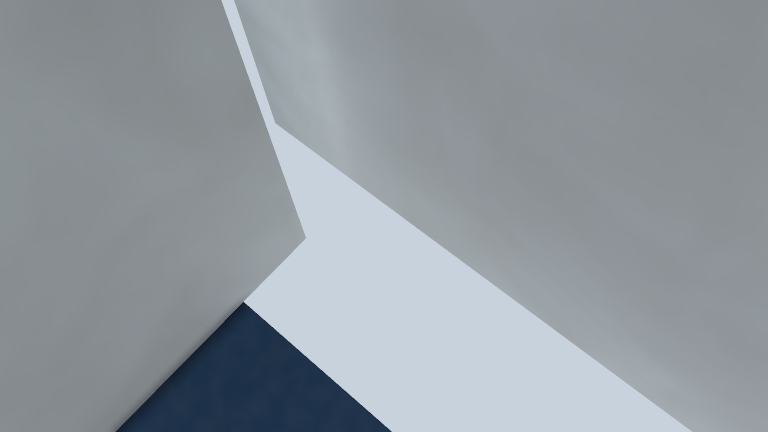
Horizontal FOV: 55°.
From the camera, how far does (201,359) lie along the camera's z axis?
1558mm

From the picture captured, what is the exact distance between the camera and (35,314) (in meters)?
1.085

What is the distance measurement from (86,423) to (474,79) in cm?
96.8

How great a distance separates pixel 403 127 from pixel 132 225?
0.501m

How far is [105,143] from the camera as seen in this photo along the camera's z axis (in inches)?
38.98

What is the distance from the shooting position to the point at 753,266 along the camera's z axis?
92.6cm

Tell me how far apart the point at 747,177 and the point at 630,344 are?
0.592 m

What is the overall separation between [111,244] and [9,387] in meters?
0.275

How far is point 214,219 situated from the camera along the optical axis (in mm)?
1320

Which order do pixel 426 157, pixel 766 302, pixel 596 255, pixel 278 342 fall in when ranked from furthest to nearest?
pixel 278 342, pixel 426 157, pixel 596 255, pixel 766 302

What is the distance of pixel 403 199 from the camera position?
159.8 centimetres

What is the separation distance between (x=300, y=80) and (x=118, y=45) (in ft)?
2.059

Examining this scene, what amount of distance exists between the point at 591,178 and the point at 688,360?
41.5 centimetres

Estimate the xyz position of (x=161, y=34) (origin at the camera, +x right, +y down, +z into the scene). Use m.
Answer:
(-0.289, -0.236, 0.953)

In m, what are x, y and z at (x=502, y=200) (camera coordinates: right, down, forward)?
(0.206, -0.027, 1.274)

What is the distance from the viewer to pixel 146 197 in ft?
3.702

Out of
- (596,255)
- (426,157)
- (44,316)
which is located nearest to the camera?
(44,316)

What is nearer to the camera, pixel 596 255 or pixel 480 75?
pixel 480 75

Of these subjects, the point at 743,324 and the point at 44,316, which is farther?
the point at 44,316

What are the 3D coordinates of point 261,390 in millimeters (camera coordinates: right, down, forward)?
(-254, 361, 1520)

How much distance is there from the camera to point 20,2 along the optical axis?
0.769m

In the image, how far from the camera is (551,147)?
1047mm

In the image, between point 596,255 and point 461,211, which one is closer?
point 596,255
